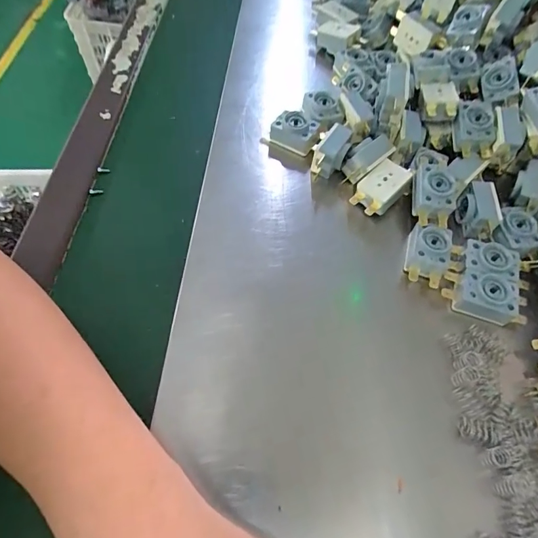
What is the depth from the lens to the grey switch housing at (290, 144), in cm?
34.6
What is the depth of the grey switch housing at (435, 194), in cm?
29.8
